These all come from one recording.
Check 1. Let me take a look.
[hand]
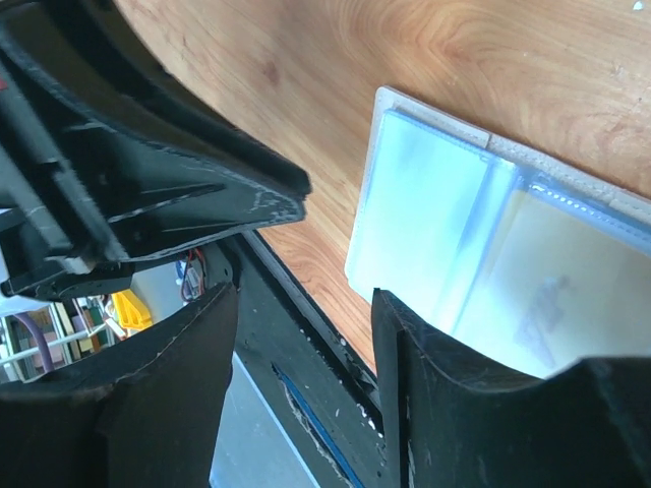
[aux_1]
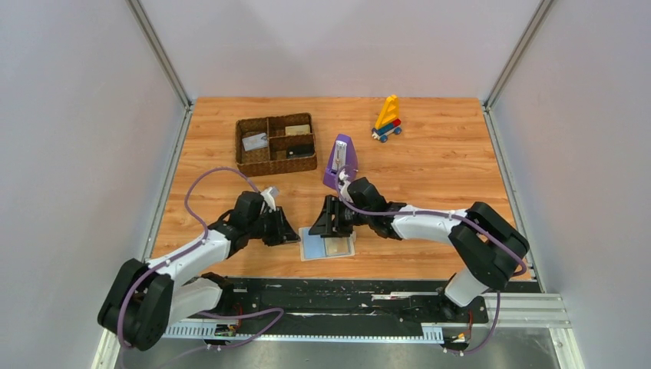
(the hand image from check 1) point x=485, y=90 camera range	15.2 centimeters
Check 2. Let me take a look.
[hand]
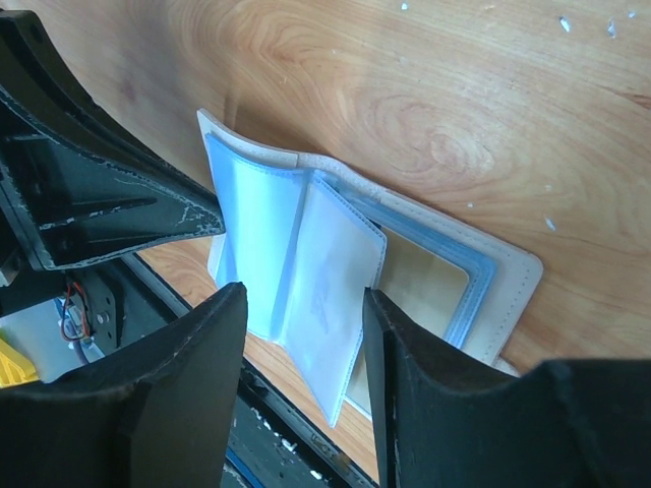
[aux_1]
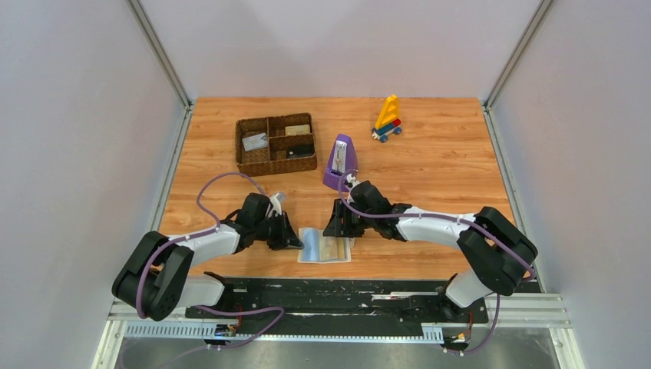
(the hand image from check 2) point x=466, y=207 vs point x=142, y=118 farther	Point x=142, y=118
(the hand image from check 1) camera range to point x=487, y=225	15.8 centimeters
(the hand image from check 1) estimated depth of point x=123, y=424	6.4 centimeters
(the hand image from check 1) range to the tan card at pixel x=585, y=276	13.4 centimeters
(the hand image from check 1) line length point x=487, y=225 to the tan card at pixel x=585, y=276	3.6 centimeters
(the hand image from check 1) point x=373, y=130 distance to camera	19.9 centimeters
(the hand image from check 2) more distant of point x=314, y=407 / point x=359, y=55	Point x=314, y=407
